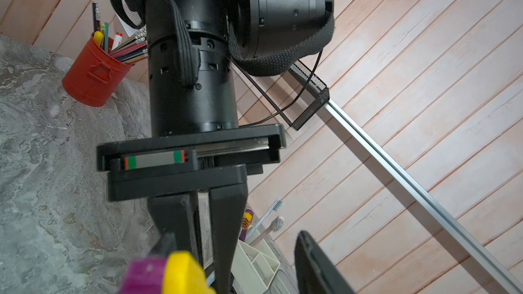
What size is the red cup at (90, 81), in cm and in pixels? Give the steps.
Real size: about 11.2 cm
Edges: (78, 101), (108, 55)
Apparent size = sqrt((108 - 78)^2 + (101 - 55)^2) = 55 px
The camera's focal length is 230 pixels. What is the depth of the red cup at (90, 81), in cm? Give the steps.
Distance from the camera = focal length * real size / apparent size = 230 * 11.2 / 55 = 46.8 cm
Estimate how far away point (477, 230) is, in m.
0.53
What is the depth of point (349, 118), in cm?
68.3
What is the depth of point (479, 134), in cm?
55.9
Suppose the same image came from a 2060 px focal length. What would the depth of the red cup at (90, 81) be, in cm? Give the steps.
Distance from the camera = focal length * real size / apparent size = 2060 * 11.2 / 55 = 419.5 cm
